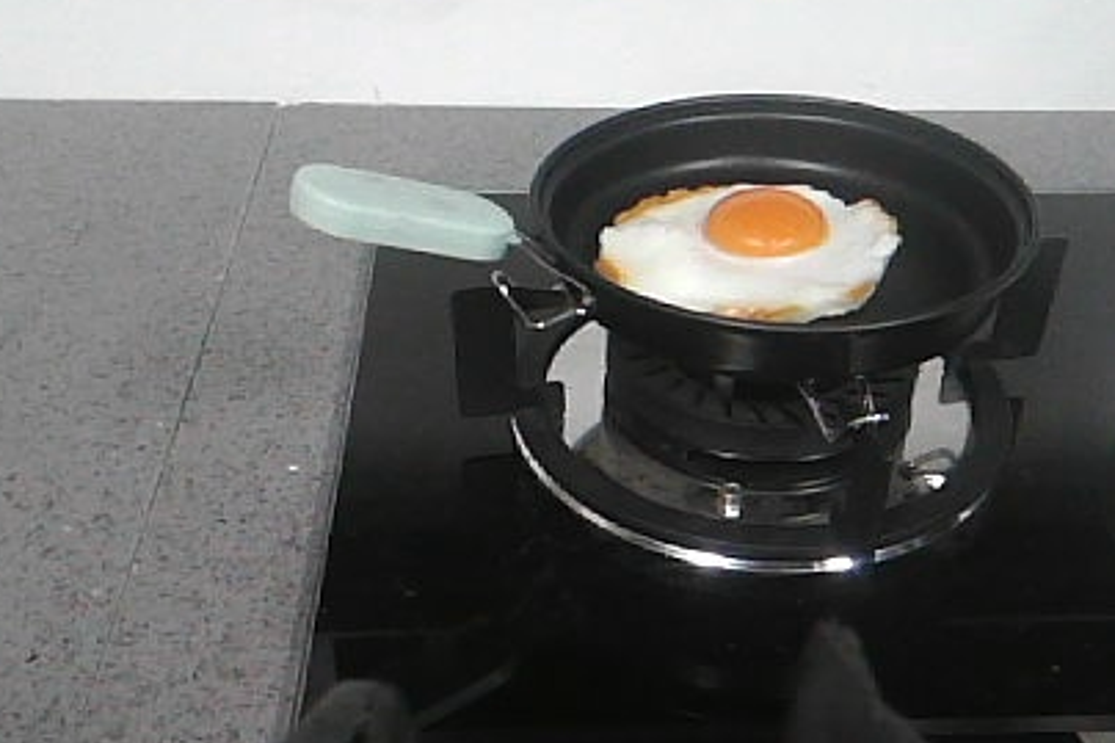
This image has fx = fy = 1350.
Query: wondering how long the pale green handle is
In millimetres, please.
Result: 64mm.
